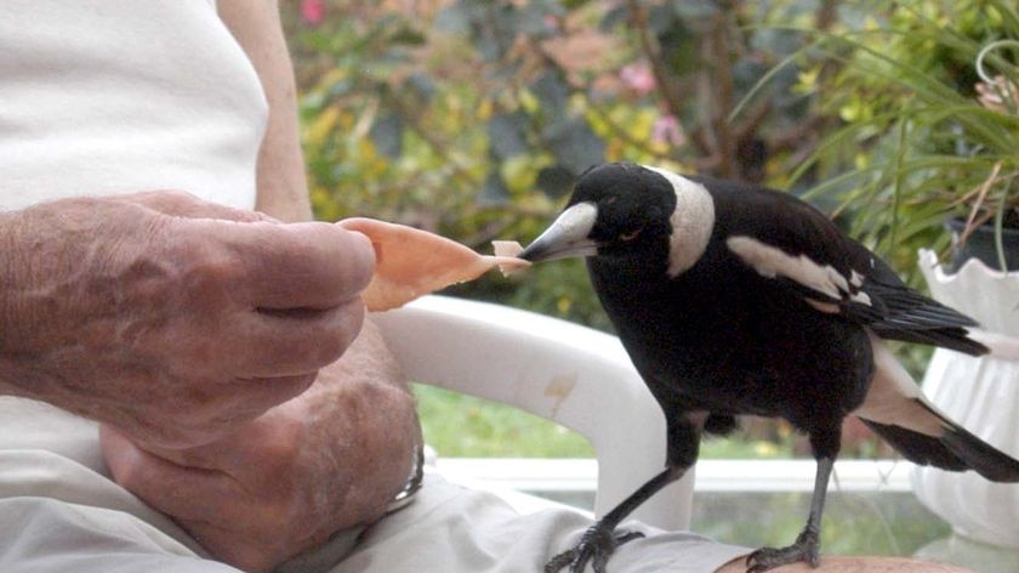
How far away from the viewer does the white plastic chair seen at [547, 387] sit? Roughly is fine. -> about 1.7 meters
